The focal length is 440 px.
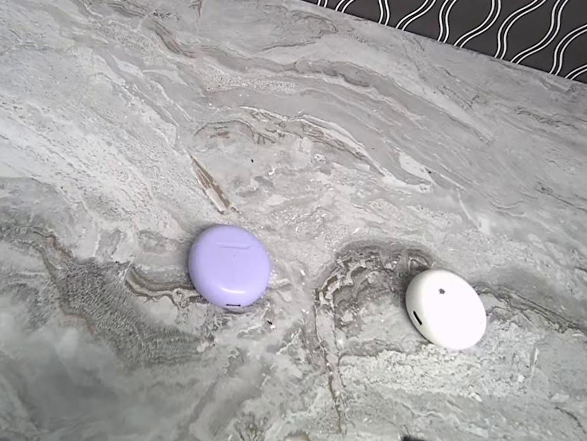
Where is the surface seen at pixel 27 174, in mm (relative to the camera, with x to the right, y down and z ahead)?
(-171, -28, 253)

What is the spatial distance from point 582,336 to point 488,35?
39.7 cm

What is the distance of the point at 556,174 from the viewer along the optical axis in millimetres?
477

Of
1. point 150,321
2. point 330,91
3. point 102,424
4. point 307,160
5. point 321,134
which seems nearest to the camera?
point 102,424

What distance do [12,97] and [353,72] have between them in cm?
31.9

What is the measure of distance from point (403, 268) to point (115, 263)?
0.653ft

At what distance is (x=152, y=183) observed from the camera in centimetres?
28.7

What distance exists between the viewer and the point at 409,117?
446 millimetres

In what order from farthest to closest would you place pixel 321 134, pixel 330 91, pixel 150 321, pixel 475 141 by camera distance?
pixel 475 141, pixel 330 91, pixel 321 134, pixel 150 321

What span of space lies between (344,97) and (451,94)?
138 mm

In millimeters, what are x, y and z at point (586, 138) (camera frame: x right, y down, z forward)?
(306, -83, 543)

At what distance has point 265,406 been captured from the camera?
23.4 cm

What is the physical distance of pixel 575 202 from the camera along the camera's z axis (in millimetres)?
457

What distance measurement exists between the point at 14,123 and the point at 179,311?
17.0 centimetres

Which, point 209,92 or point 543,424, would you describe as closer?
point 543,424

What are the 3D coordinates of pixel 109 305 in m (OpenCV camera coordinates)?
(-0.104, 0.044, 0.229)

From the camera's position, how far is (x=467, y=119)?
48.0cm

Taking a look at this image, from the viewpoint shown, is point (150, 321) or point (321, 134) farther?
point (321, 134)

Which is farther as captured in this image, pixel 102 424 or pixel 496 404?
pixel 496 404

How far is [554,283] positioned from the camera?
38.1 centimetres

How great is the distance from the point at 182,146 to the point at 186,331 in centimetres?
13.7

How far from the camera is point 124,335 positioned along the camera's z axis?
8.80 inches

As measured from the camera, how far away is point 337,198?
0.35 meters
